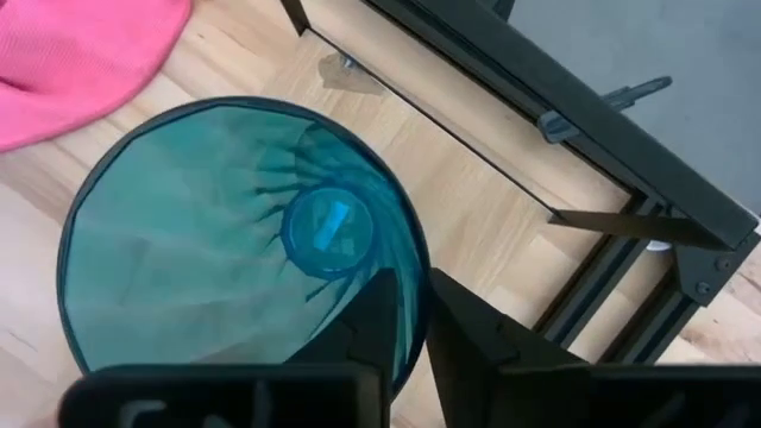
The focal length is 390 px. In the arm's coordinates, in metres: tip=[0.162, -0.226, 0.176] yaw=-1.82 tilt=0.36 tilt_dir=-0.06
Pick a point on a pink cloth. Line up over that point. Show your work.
Pink cloth: pixel (86, 48)
Where the gripper would land: (408, 240)
Offset right in the picture ~ -0.234 m
Offset up in the picture ~ 0.140 m
Picture right, in the arm's axes = (cos(yaw), sin(yaw)) = (cos(-1.82), sin(-1.82)) = (-0.247, -0.969)
Picture up, in the arm's axes = (-sin(yaw), cos(yaw)) = (0.969, -0.247)
Move = offset right * picture right + offset up * picture up = -0.234 * (-0.247, -0.969) + 0.140 * (0.969, -0.247) = (0.193, 0.192) m
Goal = tip + move = (0.162, -0.226) + (0.193, 0.192) = (0.355, -0.034) m
Length of the move = sqrt(0.193**2 + 0.192**2) = 0.272 m
Lined up already (within 0.02 m)? 0.272 >= 0.02, so no
